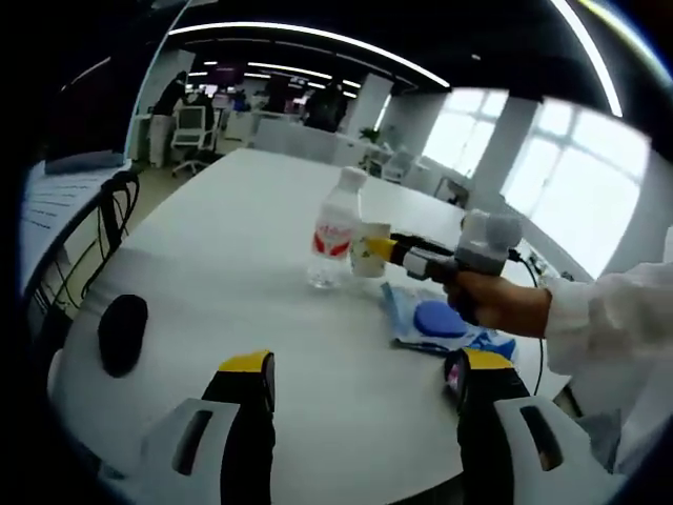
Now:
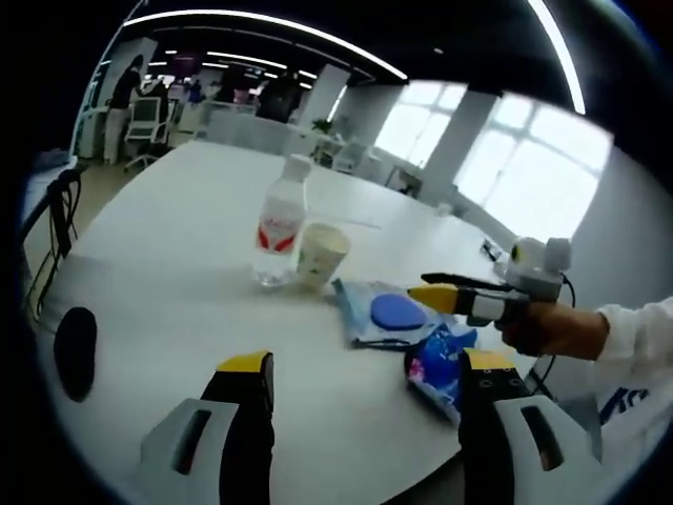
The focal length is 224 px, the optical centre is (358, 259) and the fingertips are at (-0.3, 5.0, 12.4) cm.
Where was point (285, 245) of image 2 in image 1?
[340, 251]
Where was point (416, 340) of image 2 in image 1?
[456, 347]
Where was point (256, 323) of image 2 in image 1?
[306, 321]
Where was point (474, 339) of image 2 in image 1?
[512, 348]
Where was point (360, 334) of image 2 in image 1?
[402, 335]
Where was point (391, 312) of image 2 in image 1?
[433, 318]
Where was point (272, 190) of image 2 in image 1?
[328, 200]
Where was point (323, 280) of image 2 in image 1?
[373, 285]
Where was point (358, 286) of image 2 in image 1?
[405, 292]
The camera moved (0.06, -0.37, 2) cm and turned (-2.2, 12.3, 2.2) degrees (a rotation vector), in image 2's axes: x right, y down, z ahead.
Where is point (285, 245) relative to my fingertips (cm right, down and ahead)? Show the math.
Match in image 1: (340, 251)
Lens distortion: small
With the camera's turn undone = (340, 251) rotated by (2.2, -12.3, -2.2) degrees = (289, 244)
Shift in x = 289 − 285 = 4 px, too small to triangulate
Depth by eye ≈ 26.0 cm
Right of the camera ≈ -8.9 cm
Down from the camera ≈ -1.6 cm
Offset = (right, down, depth) − fingertips = (-8.9, -1.6, 26.0) − (-0.3, 5.0, 12.4) = (-8.6, -6.6, 13.6) cm
Is that point where the fingertips would close? no
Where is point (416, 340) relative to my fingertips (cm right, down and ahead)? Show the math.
Match in image 1: (456, 347)
Lens distortion: too large to triangulate
Depth by eye ≈ 32.2 cm
Right of the camera ≈ 9.0 cm
Down from the camera ≈ 12.6 cm
Offset = (right, down, depth) − fingertips = (9.0, 12.6, 32.2) − (-0.3, 5.0, 12.4) = (9.3, 7.6, 19.8) cm
Is that point where the fingertips would close? no
